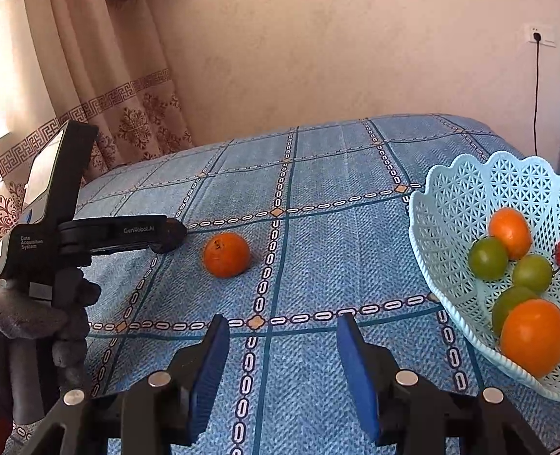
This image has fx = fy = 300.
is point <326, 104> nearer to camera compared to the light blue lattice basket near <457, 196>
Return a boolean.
False
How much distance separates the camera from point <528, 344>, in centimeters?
8.3 cm
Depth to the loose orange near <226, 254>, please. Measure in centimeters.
23.4 cm
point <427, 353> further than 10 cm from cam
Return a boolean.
True
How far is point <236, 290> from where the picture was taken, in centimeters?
23.2 cm
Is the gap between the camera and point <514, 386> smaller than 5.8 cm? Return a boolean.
False
